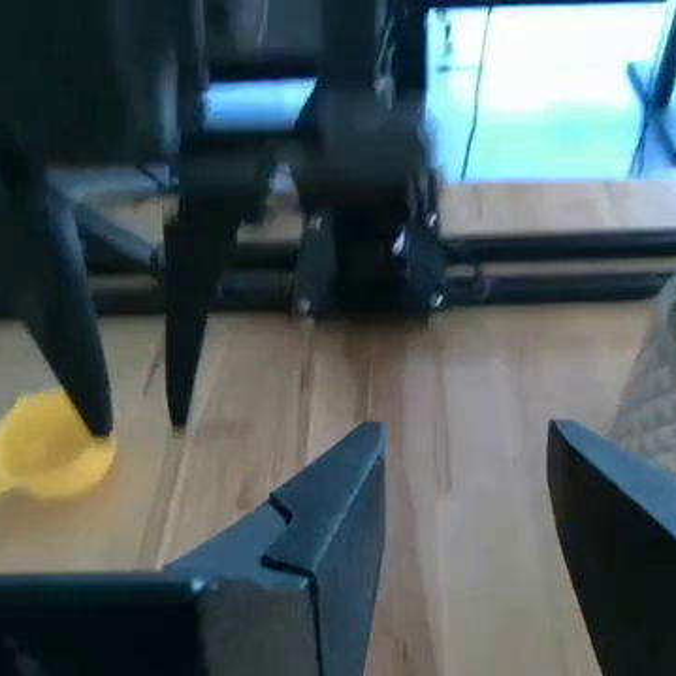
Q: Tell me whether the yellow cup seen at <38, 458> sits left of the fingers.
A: yep
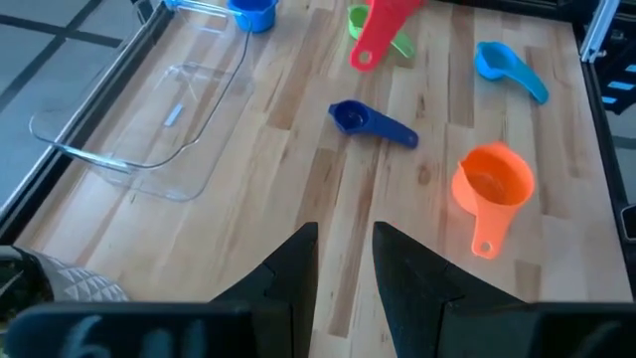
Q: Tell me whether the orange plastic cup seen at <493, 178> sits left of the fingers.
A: nope
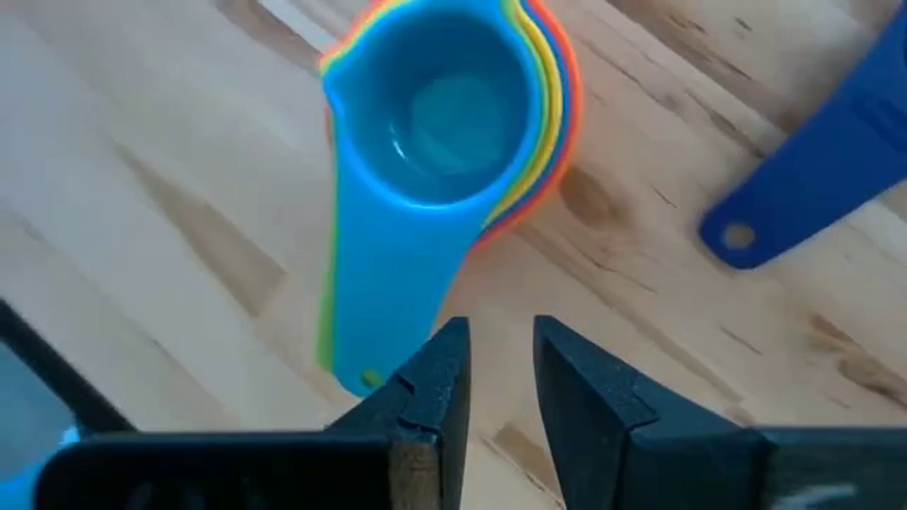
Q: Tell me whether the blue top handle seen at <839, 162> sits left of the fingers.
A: nope
